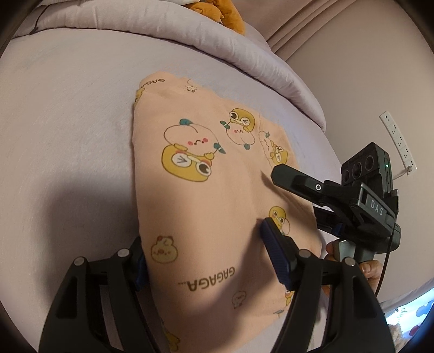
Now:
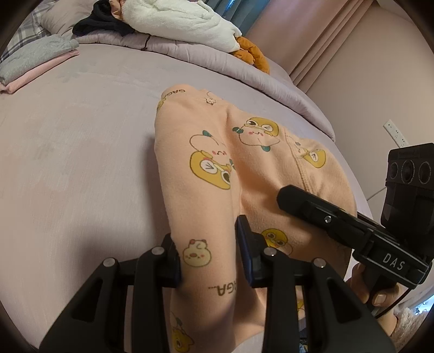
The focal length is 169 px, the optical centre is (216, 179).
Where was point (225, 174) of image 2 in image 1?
moved
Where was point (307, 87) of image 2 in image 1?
[287, 56]
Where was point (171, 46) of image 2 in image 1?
[70, 11]
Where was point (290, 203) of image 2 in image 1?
moved
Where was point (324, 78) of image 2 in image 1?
[308, 48]
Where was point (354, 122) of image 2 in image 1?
[342, 104]
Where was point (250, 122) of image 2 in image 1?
moved
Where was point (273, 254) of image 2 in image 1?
on the gripper
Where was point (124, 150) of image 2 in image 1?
out of view
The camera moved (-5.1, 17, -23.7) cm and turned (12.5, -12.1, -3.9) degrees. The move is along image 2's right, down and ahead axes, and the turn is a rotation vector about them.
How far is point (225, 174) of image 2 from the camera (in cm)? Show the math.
Match in image 1: it moved, so can't triangulate
Depth by eye ≈ 10.3 cm
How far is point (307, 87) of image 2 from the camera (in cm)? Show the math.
Match in image 1: (287, 56)
Lens distortion: too large to triangulate
Depth by eye ≈ 109.7 cm
